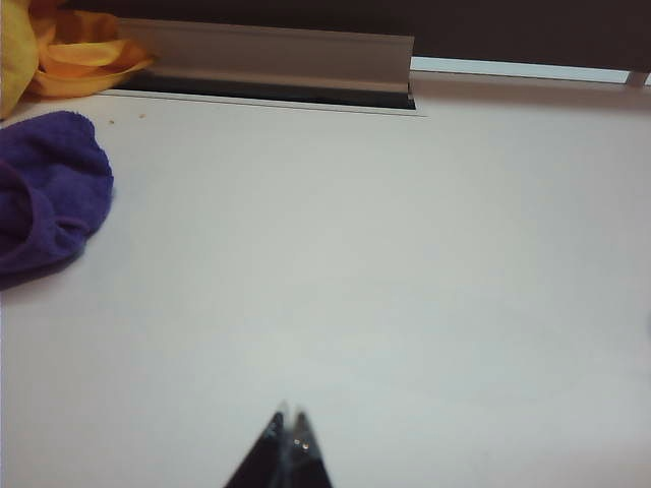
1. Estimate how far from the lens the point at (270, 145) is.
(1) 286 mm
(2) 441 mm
2
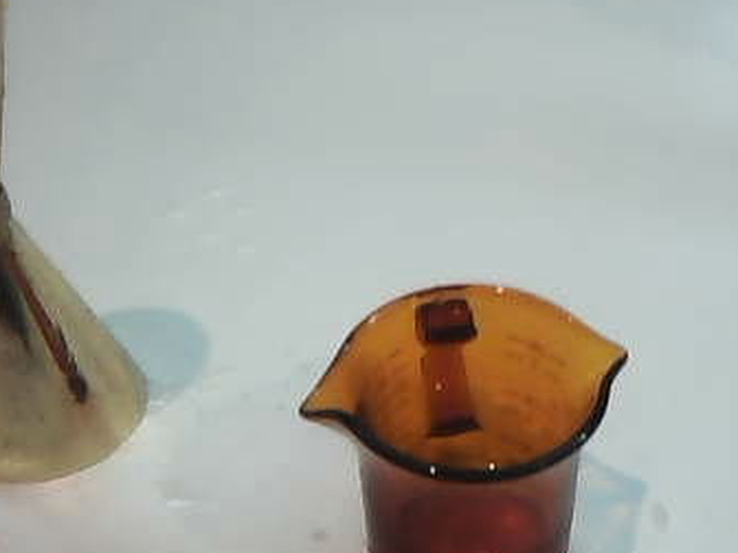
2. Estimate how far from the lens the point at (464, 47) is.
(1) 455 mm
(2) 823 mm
1
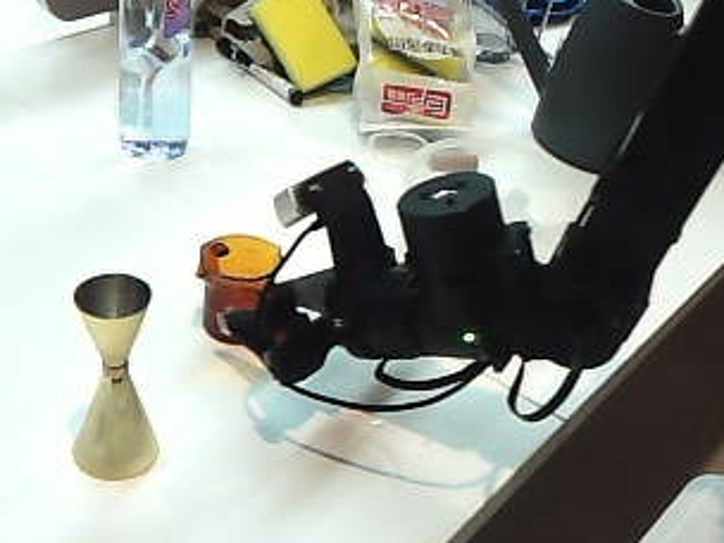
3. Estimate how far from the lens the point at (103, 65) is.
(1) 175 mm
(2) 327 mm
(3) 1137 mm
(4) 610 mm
3
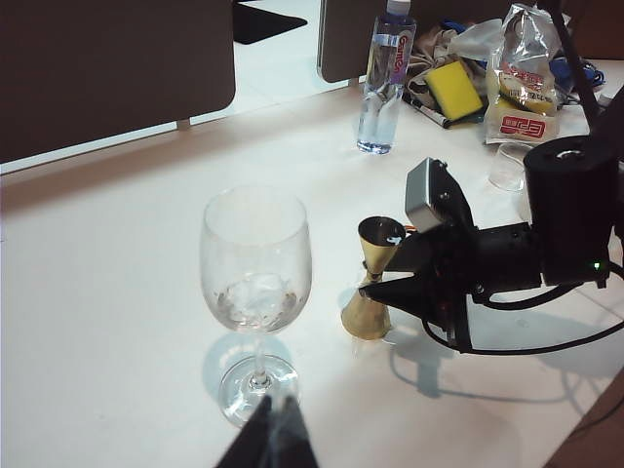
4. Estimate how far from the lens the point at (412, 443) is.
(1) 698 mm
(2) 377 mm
2
